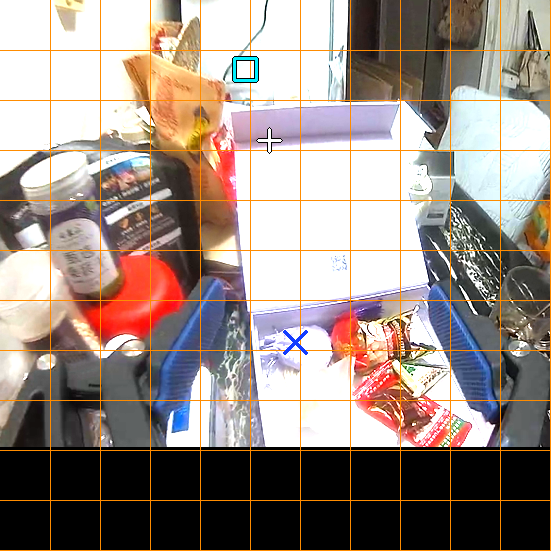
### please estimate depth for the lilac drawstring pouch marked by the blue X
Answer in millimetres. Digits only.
336

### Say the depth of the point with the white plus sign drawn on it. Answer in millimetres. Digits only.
433

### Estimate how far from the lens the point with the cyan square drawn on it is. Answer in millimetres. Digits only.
917

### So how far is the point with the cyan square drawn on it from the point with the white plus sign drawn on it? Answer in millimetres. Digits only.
606

